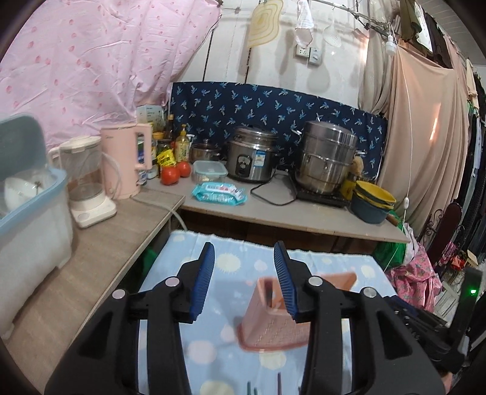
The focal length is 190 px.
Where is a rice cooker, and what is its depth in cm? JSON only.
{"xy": [252, 158], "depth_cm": 85.4}
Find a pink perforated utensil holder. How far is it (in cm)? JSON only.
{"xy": [270, 322], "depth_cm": 20.1}
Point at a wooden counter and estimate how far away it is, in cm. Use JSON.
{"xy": [100, 252], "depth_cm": 31.6}
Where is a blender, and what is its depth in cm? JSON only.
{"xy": [88, 188], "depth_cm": 40.1}
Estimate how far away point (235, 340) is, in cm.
25.8
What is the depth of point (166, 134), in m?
0.959
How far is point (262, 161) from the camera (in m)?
0.874
